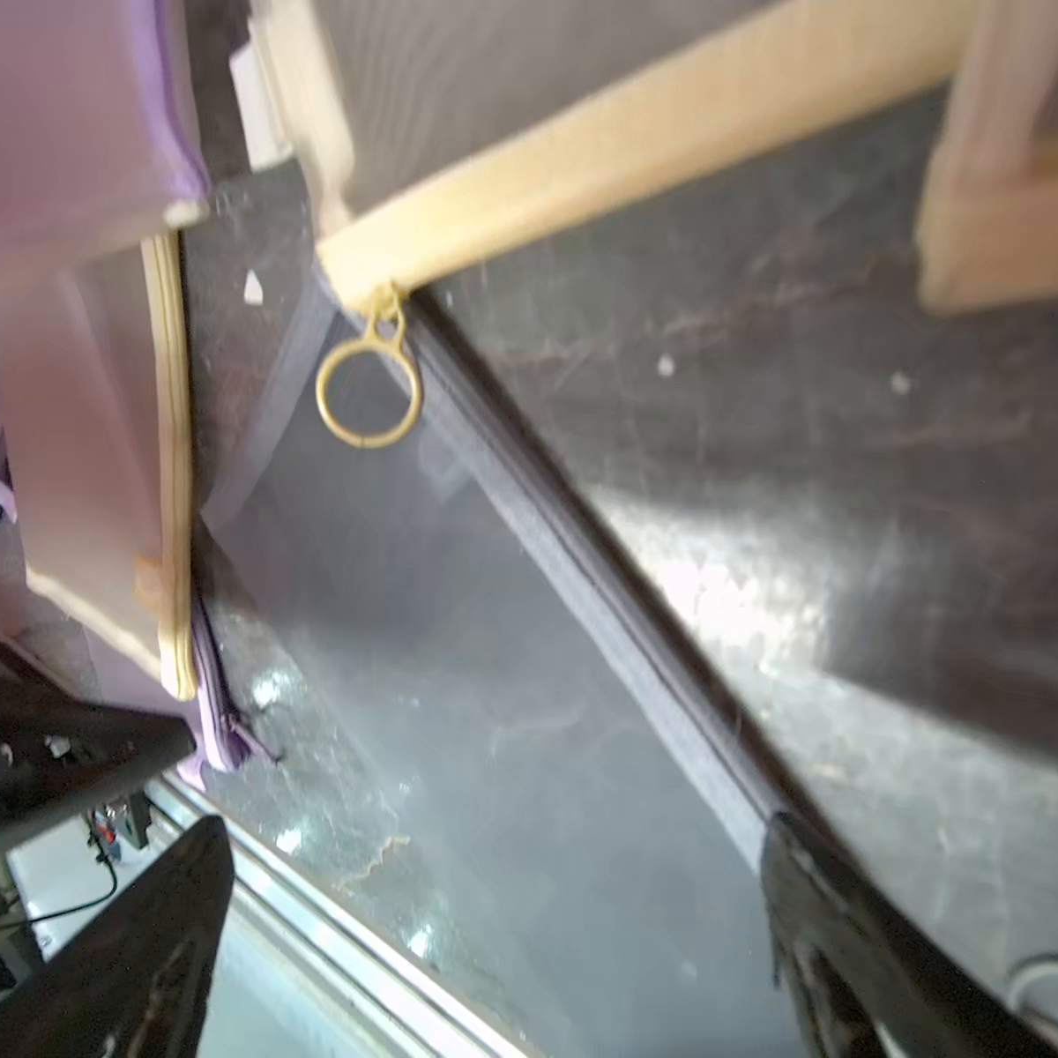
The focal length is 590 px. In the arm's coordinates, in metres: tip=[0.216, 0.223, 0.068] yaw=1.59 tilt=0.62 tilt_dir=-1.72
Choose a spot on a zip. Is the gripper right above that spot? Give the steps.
Zip: pixel (614, 597)
Spot straight below the gripper: (635, 672)
Offset right in the picture ≈ -0.007 m
Offset up in the picture ≈ 0.017 m
Picture right, in the arm's axes = (cos(yaw), sin(yaw)) = (cos(1.59), sin(1.59)) = (-0.019, 1.000)
Picture up, in the arm's axes = (-sin(yaw), cos(yaw)) = (-1.000, -0.019)
Move = offset right * picture right + offset up * picture up = -0.007 * (-0.019, 1.000) + 0.017 * (-1.000, -0.019) = (-0.017, -0.007) m
Goal = tip + move = (0.216, 0.223) + (-0.017, -0.007) = (0.199, 0.216) m
Distance to move = sqrt((-0.017)^2 + (-0.007)^2) = 0.018 m
Lined up (within 0.02 m)? 0.018 < 0.02, so yes
